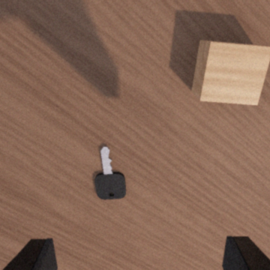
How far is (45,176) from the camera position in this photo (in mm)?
188

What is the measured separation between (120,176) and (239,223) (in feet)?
0.364

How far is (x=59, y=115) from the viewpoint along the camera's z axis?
169 millimetres

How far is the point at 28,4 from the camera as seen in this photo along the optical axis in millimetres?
142

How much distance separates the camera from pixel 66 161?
0.183m

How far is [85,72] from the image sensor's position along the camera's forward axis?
0.514ft

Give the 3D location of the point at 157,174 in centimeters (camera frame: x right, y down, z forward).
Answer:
(1.7, 3.0, 18.7)

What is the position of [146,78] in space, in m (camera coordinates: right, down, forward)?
(0.007, -0.037, 0.158)

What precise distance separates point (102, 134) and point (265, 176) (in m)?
0.129

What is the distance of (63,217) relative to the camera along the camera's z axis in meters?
0.204

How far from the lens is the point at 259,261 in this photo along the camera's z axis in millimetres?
88

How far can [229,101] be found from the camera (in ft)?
0.456
